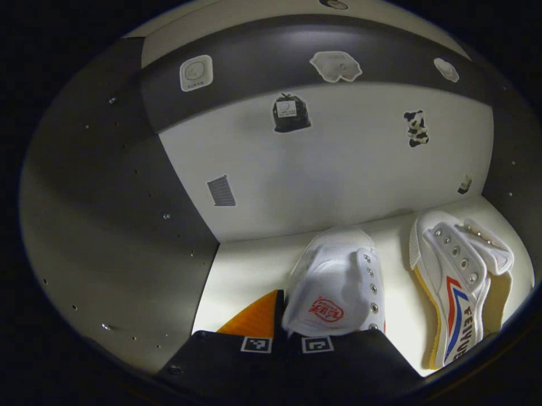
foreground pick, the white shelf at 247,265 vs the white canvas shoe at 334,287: white canvas shoe
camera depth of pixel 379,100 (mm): 122
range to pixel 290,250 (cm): 21.6
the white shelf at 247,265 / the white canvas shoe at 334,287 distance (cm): 13.3
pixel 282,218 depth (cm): 21.8
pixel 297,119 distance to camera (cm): 14.6
